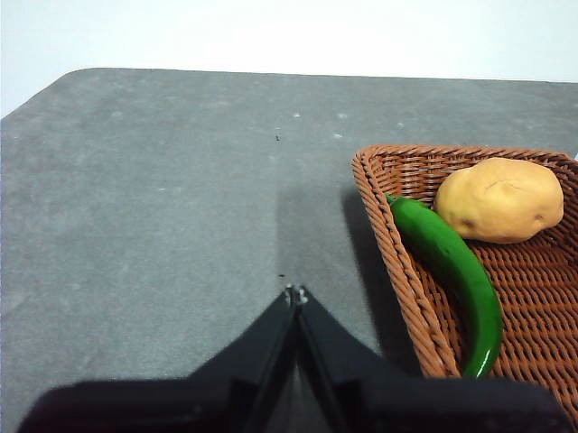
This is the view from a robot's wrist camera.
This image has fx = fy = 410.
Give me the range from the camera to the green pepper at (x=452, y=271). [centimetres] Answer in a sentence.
The green pepper at (x=452, y=271) appears at a camera distance of 26.8 cm.
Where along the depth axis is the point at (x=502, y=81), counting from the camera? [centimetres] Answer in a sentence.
The point at (x=502, y=81) sits 75.6 cm from the camera.
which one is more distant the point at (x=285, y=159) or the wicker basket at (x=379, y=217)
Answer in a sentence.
Comparing the point at (x=285, y=159) with the wicker basket at (x=379, y=217), the object at greater depth is the point at (x=285, y=159).
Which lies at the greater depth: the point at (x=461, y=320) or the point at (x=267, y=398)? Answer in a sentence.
Out of the point at (x=461, y=320) and the point at (x=267, y=398), the one further from the camera is the point at (x=461, y=320).
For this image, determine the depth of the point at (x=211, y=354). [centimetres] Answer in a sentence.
The point at (x=211, y=354) has a depth from the camera of 24.4 cm.
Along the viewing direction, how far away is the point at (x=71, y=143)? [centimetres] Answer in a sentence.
In this image, the depth of the point at (x=71, y=143) is roughly 46.1 cm.
